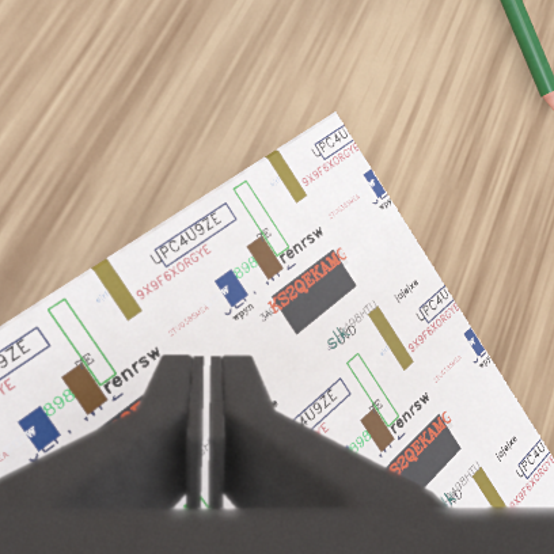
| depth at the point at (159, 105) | 21 cm. |
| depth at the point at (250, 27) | 22 cm. |
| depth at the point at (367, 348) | 17 cm. |
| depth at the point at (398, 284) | 18 cm. |
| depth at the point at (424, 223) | 25 cm. |
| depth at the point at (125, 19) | 20 cm. |
